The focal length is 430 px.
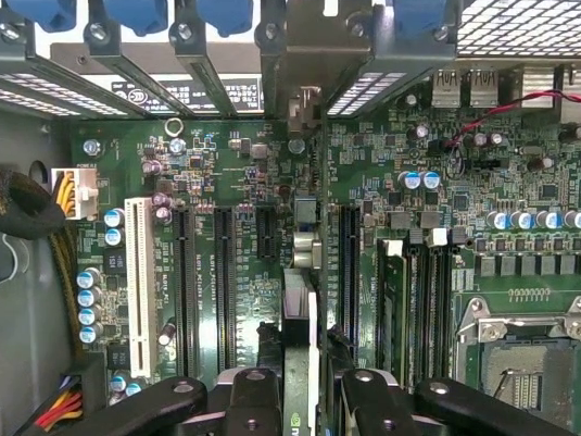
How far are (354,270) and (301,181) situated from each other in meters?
0.052

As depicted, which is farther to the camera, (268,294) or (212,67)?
(268,294)

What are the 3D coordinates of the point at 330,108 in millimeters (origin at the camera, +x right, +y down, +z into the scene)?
(17, -45, 176)

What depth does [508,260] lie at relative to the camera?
8.58 inches

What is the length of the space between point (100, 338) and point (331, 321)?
0.381ft

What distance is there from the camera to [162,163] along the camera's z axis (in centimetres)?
20.8

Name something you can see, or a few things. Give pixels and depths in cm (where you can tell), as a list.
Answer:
- green motherboard (229, 175): 21.0 cm
- gpu (303, 322)

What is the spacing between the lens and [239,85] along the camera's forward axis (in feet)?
0.641

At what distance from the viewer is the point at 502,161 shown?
0.208m

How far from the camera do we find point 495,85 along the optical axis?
0.197m

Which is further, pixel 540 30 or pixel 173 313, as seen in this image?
pixel 173 313

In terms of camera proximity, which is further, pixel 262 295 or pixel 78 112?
pixel 262 295

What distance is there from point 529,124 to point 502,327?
0.341ft

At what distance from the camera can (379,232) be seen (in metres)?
0.216

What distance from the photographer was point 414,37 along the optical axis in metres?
0.100

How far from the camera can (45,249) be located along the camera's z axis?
7.63 inches

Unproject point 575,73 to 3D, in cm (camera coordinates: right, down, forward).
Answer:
(12.3, -6.2, 18.4)

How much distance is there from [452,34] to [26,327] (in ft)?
0.635
